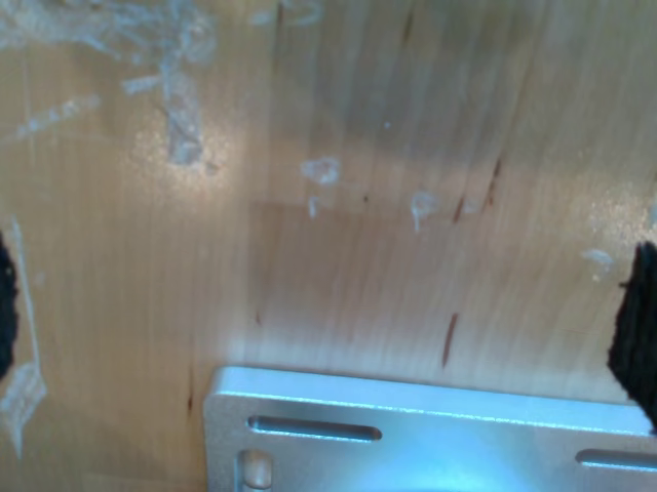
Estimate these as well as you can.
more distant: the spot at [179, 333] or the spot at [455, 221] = the spot at [179, 333]
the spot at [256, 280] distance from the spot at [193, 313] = 19 millimeters
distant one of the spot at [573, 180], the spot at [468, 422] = the spot at [468, 422]
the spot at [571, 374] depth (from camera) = 156 millimeters
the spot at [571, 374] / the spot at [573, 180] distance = 55 millimeters
